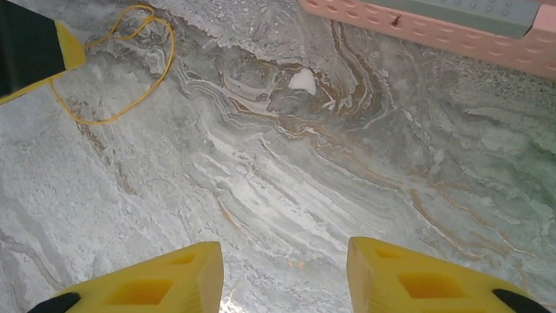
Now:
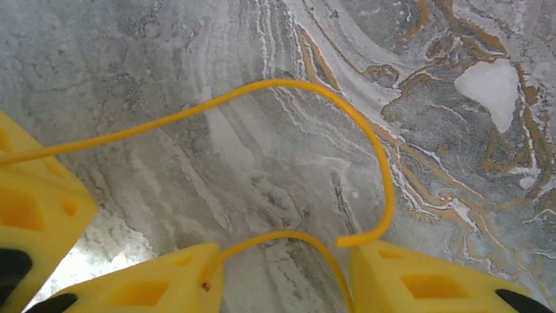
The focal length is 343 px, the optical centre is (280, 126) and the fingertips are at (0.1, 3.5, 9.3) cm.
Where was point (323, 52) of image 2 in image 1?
[239, 100]
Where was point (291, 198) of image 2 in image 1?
[247, 154]
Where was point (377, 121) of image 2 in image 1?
[266, 113]
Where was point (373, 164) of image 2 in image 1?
[271, 129]
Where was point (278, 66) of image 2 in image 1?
[227, 113]
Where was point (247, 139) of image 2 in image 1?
[226, 141]
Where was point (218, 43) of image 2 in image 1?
[206, 115]
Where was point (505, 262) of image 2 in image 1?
[336, 141]
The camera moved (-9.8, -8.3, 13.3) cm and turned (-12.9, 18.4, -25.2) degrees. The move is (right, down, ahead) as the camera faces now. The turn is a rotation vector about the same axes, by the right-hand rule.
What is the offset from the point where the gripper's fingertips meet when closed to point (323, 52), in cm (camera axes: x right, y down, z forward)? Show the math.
Match in image 1: (239, 100)
Lens distortion: small
With the camera's turn undone = (239, 100) rotated by (12.9, -18.4, 25.2) degrees = (153, -29)
Disparity in x = 153 - 323 = -170 px
Pixels from centre = 153 - 280 = -127 px
Depth = (focal length * move right - pixels from centre * move ahead) / disparity = (343 * (-9.8) - (-127) * 13.3) / (-170) = (-3361.4 - (-1689.1)) / (-170) = -1672.3 / (-170) = 9.8 cm
Right of the camera = (x - centre x) * depth / focal length = (323 - 280) * 9.8 / 343 = 1.2 cm
Down from the camera = (y - centre y) * depth / focal length = (52 - 126) * 9.8 / 343 = -2.1 cm
From the fingertips = (right, down, depth) - fingertips = (1.2, -2.1, 9.8) - (0.1, 3.5, 9.3) = (1.1, -5.6, 0.5) cm
Is that point where the fingertips would close? no
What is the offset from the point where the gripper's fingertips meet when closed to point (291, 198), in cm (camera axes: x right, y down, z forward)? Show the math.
Match in image 1: (247, 154)
Lens distortion: small
With the camera's turn undone = (247, 154) rotated by (12.9, -18.4, 25.2) degrees = (138, 33)
Disparity in y = 33 - 198 = -165 px
Pixels from centre = 33 - 126 = -93 px
Depth = (focal length * move down - pixels from centre * move ahead) / disparity = (343 * (-8.3) - (-93) * 13.3) / (-165) = (-2846.9 - (-1236.9)) / (-165) = -1610 / (-165) = 9.8 cm
Right of the camera = (x - centre x) * depth / focal length = (291 - 280) * 9.8 / 343 = 0.3 cm
Down from the camera = (y - centre y) * depth / focal length = (198 - 126) * 9.8 / 343 = 2.1 cm
From the fingertips = (right, down, depth) - fingertips = (0.3, 2.1, 9.8) - (0.1, 3.5, 9.3) = (0.2, -1.4, 0.5) cm
Is that point where the fingertips would close? maybe
